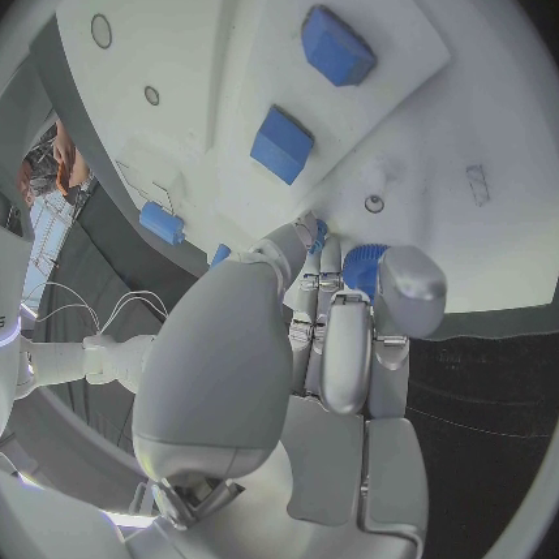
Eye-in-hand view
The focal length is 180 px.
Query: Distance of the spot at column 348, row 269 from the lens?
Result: 12.2 cm.
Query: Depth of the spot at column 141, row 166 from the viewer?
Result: 12.2 cm.
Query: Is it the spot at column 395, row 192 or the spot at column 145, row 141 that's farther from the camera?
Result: The spot at column 145, row 141.
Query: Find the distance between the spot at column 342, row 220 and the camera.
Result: 10.5 cm.
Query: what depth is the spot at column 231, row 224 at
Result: 17.4 cm.
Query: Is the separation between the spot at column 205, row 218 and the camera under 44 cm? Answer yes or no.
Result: Yes.
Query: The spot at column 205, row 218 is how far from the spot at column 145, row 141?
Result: 9.7 cm.
